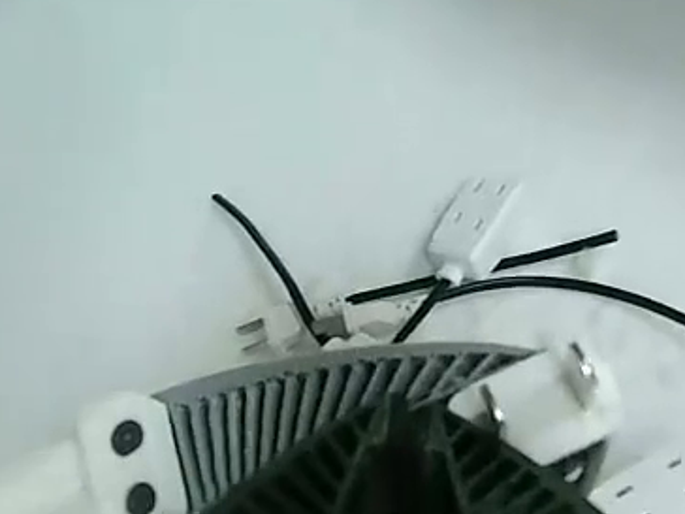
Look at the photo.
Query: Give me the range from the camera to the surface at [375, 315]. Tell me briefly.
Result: The z-distance from the camera to the surface at [375, 315] is 37.3 cm.
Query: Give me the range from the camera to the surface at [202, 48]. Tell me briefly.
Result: The z-distance from the camera to the surface at [202, 48] is 50.3 cm.
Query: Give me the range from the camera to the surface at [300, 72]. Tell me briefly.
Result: The z-distance from the camera to the surface at [300, 72] is 46.7 cm.
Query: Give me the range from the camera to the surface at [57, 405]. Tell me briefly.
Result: The z-distance from the camera to the surface at [57, 405] is 40.4 cm.
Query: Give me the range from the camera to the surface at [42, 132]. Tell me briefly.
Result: The z-distance from the camera to the surface at [42, 132] is 50.7 cm.
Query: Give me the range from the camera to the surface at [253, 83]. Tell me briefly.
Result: The z-distance from the camera to the surface at [253, 83] is 47.4 cm.
